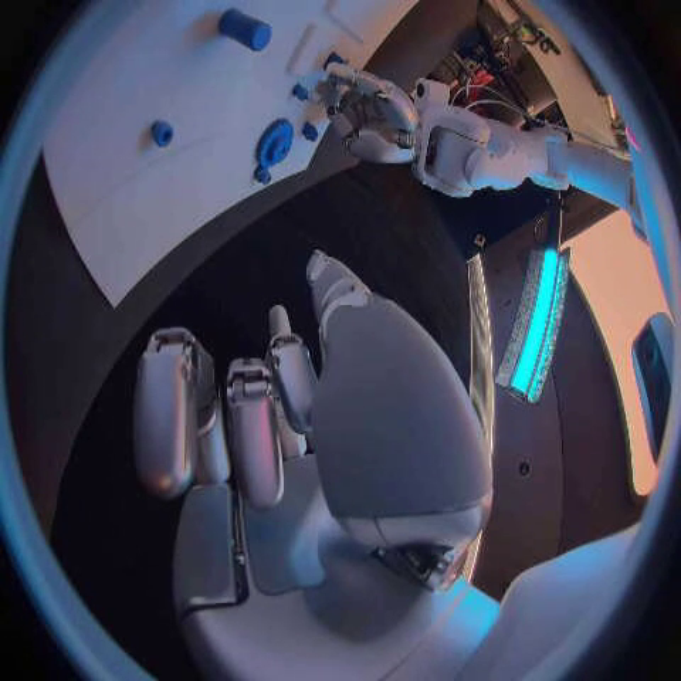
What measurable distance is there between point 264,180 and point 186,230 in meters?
0.122

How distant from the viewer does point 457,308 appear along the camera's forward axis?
1.480 meters

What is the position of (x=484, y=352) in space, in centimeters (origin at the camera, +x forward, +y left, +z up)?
(131.8, -125.4, -8.1)

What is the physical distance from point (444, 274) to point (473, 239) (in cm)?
107.7

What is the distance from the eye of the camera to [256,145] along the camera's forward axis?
0.178 meters

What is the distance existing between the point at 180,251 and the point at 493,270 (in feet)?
8.168

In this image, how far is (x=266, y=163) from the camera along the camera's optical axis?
20.6cm

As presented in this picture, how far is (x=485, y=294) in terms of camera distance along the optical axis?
1.582 m

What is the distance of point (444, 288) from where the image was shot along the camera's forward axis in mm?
1413

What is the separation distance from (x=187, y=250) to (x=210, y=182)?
0.096 meters

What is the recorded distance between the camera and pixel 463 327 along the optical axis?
57.50 inches

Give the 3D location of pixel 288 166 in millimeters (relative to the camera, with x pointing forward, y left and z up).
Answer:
(284, 84, 251)

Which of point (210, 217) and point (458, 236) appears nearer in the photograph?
point (210, 217)

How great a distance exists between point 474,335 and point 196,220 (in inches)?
76.65

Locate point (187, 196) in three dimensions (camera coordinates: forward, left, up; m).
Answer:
(0.144, 0.156, 0.123)

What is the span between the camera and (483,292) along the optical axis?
1.623 metres

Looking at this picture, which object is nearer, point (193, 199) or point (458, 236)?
point (193, 199)

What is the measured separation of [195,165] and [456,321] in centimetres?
171.4

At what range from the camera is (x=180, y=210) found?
0.486 ft

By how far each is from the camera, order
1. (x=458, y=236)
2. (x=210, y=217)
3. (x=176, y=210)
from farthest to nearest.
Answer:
(x=458, y=236)
(x=210, y=217)
(x=176, y=210)

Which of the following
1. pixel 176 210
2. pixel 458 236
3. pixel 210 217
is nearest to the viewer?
pixel 176 210

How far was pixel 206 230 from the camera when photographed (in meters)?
0.226
